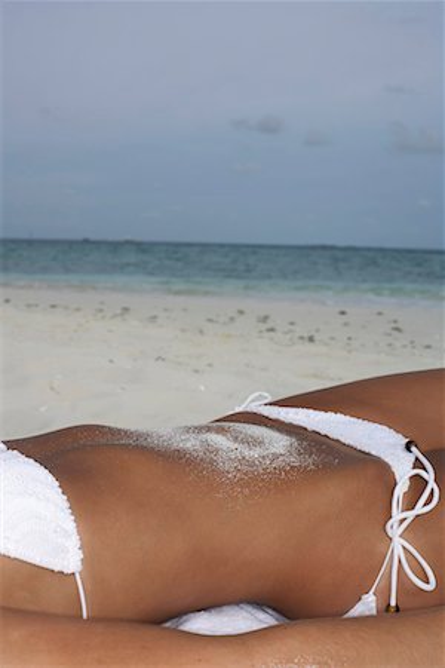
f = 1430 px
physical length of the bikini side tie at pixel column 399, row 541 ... 0.5 feet.
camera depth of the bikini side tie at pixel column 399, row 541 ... 4.7 feet.
